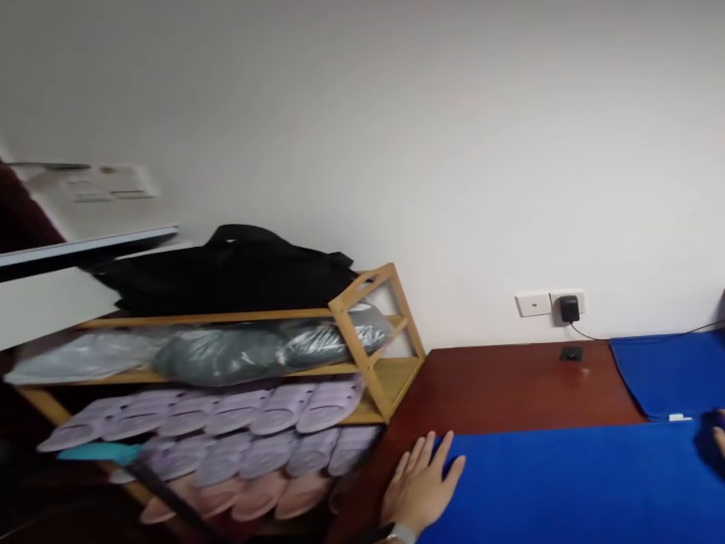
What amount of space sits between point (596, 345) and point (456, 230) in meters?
0.58

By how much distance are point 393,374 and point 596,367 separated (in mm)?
496

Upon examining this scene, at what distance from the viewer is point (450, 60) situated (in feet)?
3.42

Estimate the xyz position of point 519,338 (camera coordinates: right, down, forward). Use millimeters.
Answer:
(383, 249, 820)

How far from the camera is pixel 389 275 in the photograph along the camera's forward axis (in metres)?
0.80

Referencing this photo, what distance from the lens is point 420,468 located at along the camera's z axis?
58.1 centimetres

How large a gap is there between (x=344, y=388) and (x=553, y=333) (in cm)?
51.7

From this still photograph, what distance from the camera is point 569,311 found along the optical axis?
2.217 feet

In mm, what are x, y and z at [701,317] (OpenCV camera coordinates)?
(819, 184, 568)

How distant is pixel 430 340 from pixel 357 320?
287 millimetres

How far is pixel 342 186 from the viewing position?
3.622 ft

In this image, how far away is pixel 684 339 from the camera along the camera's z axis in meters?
0.57

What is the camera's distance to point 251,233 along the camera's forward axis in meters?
0.78

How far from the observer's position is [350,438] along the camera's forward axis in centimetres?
95.9

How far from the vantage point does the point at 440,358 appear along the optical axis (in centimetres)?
91.5

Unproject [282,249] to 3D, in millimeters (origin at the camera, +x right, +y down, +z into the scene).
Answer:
(-138, -62, 796)

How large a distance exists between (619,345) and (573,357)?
0.13m

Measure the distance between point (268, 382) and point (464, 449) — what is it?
52.8 cm
